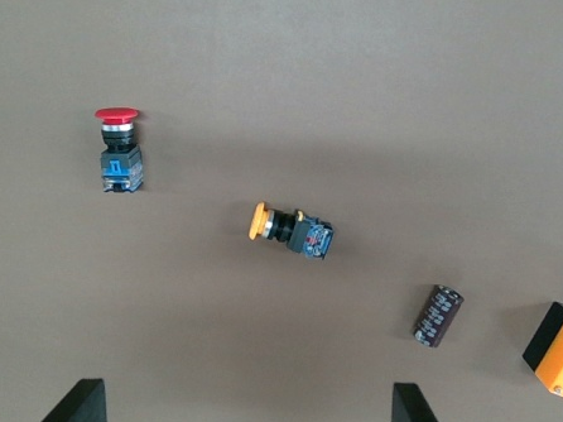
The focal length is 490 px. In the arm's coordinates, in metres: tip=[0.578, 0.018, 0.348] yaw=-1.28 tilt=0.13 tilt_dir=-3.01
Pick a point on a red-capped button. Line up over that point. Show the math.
Red-capped button: at (112, 116)
Where the gripper would land: (278, 192)
Error right in the image: about -0.151 m
Error up in the image: about 0.080 m
Image right, in the arm's axes = (cos(yaw), sin(yaw)) = (cos(-1.28), sin(-1.28)) = (0.287, -0.958)
Image up, in the arm's axes = (-sin(yaw), cos(yaw)) = (0.958, 0.287)
Move = error right * image right + error up * image up = -0.151 * (0.287, -0.958) + 0.080 * (0.958, 0.287) = (0.033, 0.168) m
New position = tip + move = (0.578, 0.018) + (0.033, 0.168) = (0.611, 0.186) m
Distance to move = sqrt(0.033^2 + 0.168^2) = 0.171 m
Lined up already (within 0.02 m)? 0.171 >= 0.02, so no
